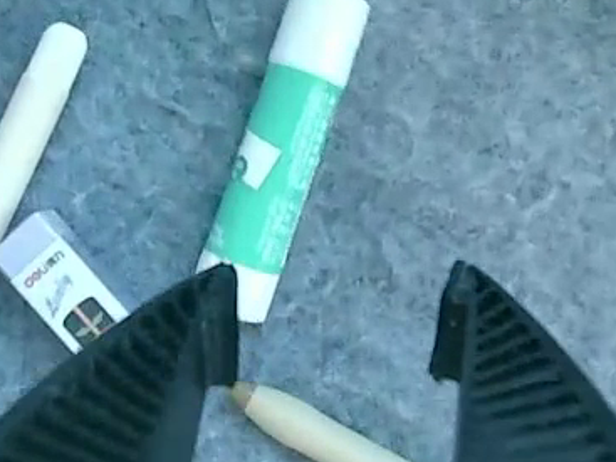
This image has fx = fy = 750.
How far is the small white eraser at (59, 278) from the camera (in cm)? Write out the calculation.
Real span ~ 1.6 cm
Opposite edges: (27, 303), (83, 261)
Span in pixels = sqrt((83 - 27)**2 + (303 - 261)**2) = 70 px
Depth = focal length * real span / span in pixels = 750 * 1.6 / 70 = 17.1 cm
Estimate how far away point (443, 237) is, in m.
0.20
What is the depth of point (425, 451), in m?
0.19
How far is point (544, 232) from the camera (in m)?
0.20
